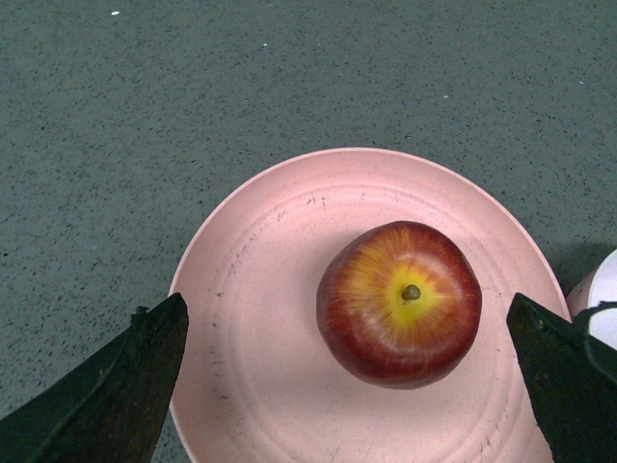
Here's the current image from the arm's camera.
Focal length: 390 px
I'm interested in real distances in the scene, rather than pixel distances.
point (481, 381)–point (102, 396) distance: 21.5 centimeters
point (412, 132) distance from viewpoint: 30.6 centimeters
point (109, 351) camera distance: 7.6 centimeters
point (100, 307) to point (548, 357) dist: 23.6 centimeters
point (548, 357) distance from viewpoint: 8.5 centimeters
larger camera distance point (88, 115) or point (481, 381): point (88, 115)
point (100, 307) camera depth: 23.5 centimeters
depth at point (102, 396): 6.6 centimeters
